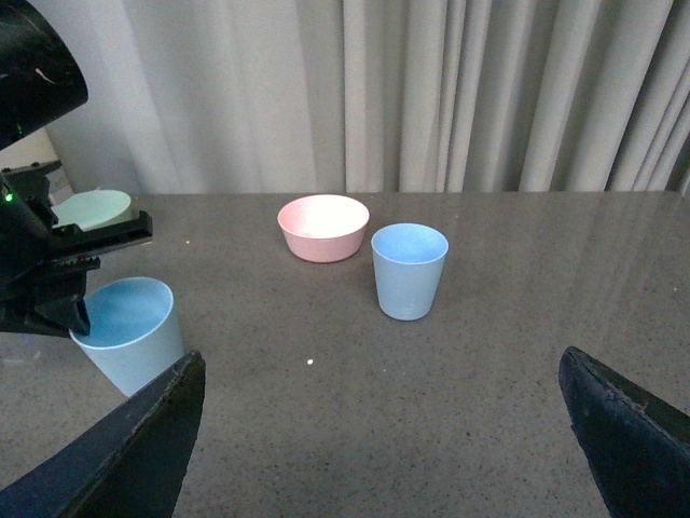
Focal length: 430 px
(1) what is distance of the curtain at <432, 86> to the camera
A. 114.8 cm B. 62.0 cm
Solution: B
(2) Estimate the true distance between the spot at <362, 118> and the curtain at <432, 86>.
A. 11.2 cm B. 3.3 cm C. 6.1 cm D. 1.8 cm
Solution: A
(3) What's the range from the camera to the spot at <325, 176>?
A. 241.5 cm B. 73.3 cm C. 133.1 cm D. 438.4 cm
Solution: B
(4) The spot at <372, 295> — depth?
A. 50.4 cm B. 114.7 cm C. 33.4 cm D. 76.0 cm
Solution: A
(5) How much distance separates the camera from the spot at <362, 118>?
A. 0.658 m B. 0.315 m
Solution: A
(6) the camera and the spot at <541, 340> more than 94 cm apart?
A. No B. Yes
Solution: A
